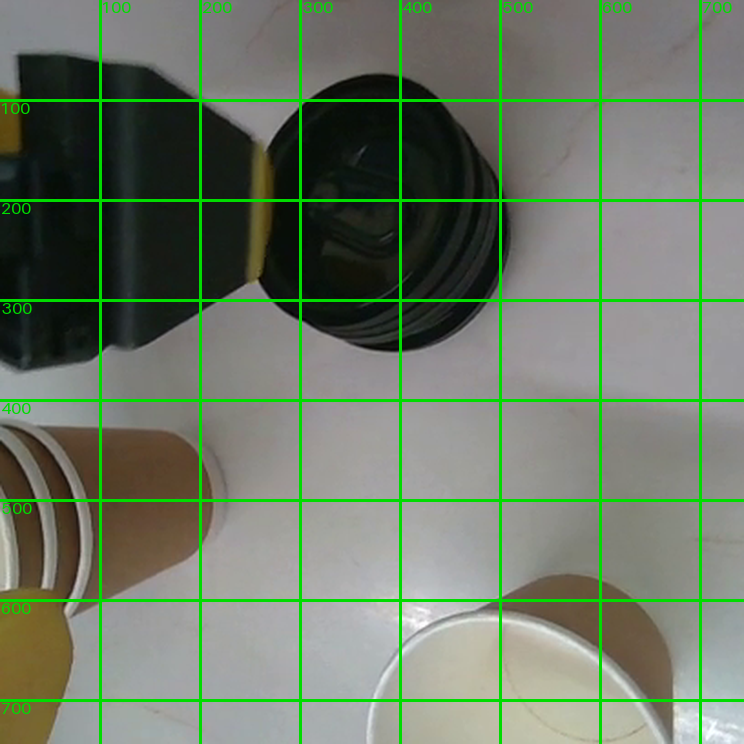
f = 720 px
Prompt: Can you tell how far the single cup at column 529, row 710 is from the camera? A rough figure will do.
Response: 0.28 m.

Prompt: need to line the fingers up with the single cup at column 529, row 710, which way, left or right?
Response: Right.

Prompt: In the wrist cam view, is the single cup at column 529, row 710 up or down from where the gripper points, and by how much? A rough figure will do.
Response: 0.17 m down.

